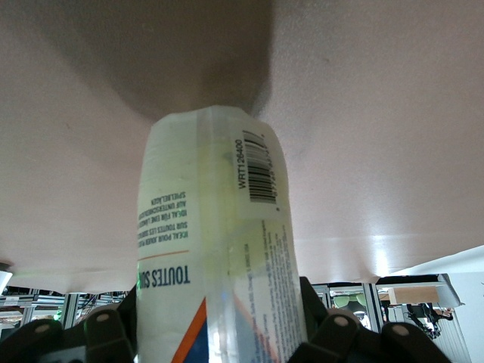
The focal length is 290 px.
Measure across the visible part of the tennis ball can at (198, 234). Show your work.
Physical span: about 6.6 cm
Endpoints: (138, 234), (292, 234)
Span in pixels = 292 - 138 = 154 px
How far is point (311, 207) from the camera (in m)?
0.314
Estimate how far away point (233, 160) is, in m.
0.119
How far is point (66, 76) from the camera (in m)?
0.134
